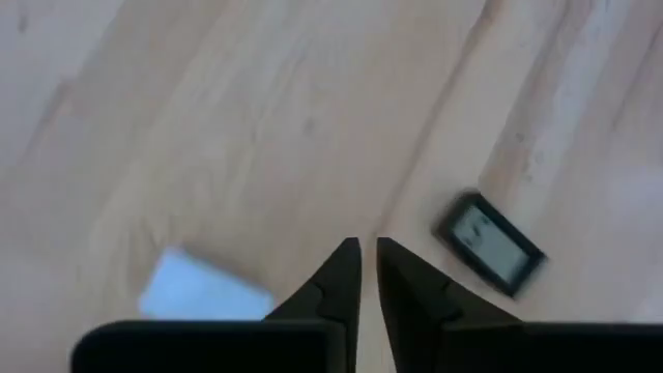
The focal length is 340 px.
Quick check: width of the black-framed rectangle? No need to be exact. Reply in plain English.
=> The black-framed rectangle: about 3 cm.
I'd like the distance from the camera to the black-framed rectangle. No need to be exact. Reply in plain English.
=> Its depth is about 20 cm.
Sanity check: how long is the black-framed rectangle really? No need to be exact. Reply in plain English.
=> Looks like 6 cm.
Distance between the light-blue block at (x=201, y=290) and the black-framed rectangle at (x=489, y=241) please
No need to be exact. Reply in plain English.
=> Approximately 16 cm.
